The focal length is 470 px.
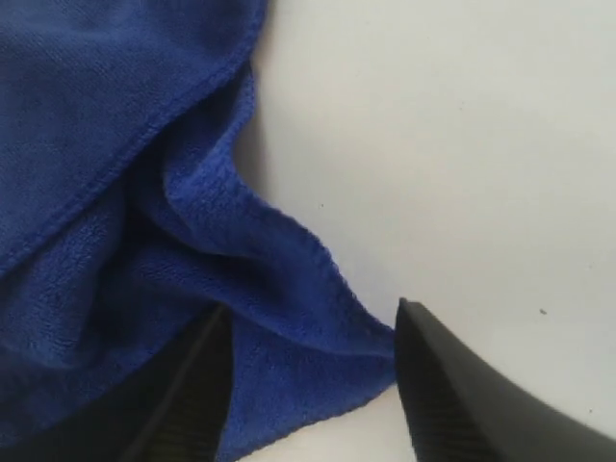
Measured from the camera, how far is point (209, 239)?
0.475ft

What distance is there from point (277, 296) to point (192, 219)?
36 millimetres

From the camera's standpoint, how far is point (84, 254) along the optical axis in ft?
0.47

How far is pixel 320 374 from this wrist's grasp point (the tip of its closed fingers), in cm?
4.0

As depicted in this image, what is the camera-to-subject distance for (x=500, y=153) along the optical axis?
6.25 inches

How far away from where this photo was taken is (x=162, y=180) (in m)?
0.15

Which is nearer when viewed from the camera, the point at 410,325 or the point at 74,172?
the point at 410,325

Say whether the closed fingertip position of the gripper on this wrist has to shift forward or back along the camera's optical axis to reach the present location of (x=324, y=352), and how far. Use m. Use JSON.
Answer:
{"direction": "forward", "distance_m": 0.032}

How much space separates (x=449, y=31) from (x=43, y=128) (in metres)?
0.13

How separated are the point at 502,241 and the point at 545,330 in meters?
0.03

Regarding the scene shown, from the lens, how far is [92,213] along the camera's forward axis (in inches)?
5.62

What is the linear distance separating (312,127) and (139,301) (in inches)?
3.25

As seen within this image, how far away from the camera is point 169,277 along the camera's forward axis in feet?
0.50

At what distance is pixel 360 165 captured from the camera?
0.16 metres

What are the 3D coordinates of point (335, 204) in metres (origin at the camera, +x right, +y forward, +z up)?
(0.010, 0.163, 0.002)

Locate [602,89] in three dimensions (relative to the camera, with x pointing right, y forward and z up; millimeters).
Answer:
(97, 157, 40)

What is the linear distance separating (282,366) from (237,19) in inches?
4.56

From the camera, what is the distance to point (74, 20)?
15.6 cm

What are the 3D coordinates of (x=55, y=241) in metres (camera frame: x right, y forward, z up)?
(-0.074, 0.140, -0.009)

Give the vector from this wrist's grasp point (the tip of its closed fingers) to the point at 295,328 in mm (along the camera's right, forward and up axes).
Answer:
(-5, 28, -5)

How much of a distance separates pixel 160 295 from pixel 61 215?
3.9 cm

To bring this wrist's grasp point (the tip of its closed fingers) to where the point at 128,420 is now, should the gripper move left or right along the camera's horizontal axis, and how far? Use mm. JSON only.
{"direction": "left", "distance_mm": 27}

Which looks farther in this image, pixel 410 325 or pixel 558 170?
pixel 558 170

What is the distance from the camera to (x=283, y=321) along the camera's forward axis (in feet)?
0.49

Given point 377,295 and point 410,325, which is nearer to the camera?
point 410,325
